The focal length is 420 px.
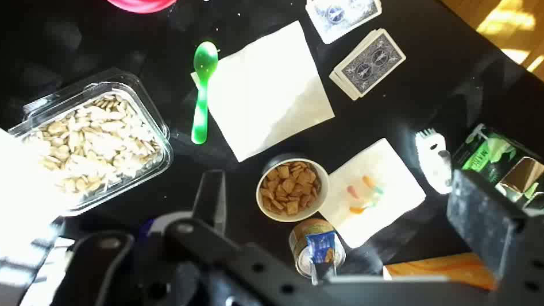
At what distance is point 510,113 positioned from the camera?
0.704 metres

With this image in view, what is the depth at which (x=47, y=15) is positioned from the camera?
516 mm

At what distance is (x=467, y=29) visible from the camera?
2.025ft

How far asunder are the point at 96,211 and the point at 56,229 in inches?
2.74

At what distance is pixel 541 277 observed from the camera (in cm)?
9.0

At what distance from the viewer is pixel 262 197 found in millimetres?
651

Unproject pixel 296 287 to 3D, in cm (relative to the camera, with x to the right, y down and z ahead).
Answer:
(0.5, 2.7, 8.7)

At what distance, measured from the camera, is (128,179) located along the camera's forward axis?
59.0 centimetres

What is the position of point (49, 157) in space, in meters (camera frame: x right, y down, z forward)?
(-0.302, 0.005, 0.563)

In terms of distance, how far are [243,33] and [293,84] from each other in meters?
0.107

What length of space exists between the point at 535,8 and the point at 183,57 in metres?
1.339

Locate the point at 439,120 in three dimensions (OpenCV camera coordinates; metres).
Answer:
(0.272, -0.053, 0.691)

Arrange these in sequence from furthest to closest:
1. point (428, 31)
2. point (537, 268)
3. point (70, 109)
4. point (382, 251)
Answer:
point (382, 251) > point (428, 31) > point (70, 109) > point (537, 268)

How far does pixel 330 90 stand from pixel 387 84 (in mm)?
90

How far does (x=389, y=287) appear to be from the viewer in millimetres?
96

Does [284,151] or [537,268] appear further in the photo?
[284,151]

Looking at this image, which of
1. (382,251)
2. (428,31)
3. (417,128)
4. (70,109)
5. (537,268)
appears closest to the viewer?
(537,268)

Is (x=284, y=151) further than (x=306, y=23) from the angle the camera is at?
Yes

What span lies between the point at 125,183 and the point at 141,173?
2.7 centimetres

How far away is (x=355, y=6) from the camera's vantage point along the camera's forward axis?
57.4 centimetres

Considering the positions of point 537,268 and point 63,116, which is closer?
point 537,268

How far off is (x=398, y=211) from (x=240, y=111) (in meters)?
0.350

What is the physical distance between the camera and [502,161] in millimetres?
633
